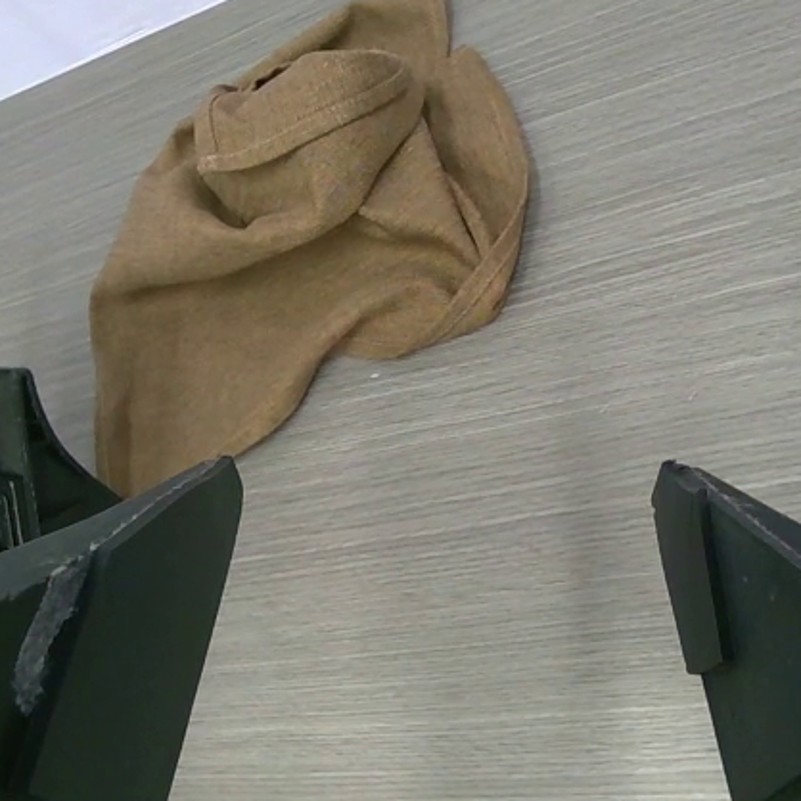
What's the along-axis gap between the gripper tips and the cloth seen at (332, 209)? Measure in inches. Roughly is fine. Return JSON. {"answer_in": 9}
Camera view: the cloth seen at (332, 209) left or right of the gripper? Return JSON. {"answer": "left"}
